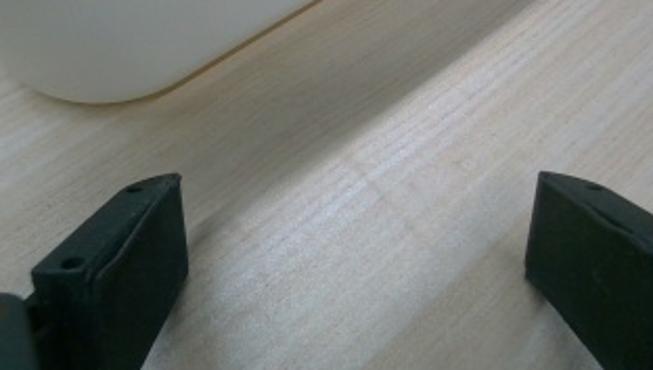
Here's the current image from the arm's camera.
> What depth does the camera see the white tub at <118, 11> at, in cm?
9.5 cm
> The spot at pixel <42, 185> vs the spot at pixel <614, 82>, which is nearer the lens?
The spot at pixel <42, 185>
> I need the actual distance from the spot at pixel <42, 185> to the white tub at <118, 11>, not the on-screen one. Measure in cm.
4.8 cm
